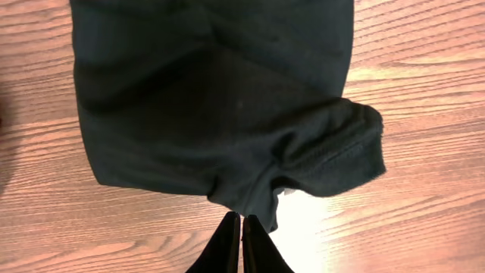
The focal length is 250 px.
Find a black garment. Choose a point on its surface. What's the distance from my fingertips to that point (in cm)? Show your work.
Where the fingertips would meet: at (240, 224), depth ≈ 9.5 cm
Black garment: at (217, 117), depth ≈ 23.3 cm
Forward = object depth − fingertip depth = 23.3 − 9.5 = 13.8 cm
Right of the fingertips ≈ -2.3 cm
Down from the fingertips ≈ -5.2 cm
Total distance = √(forward² + right² + down²) = √(13.8² + (-2.3)² + (-5.2)²) = 14.9 cm
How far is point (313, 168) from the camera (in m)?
0.252
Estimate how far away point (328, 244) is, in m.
0.311
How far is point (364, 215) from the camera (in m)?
0.293
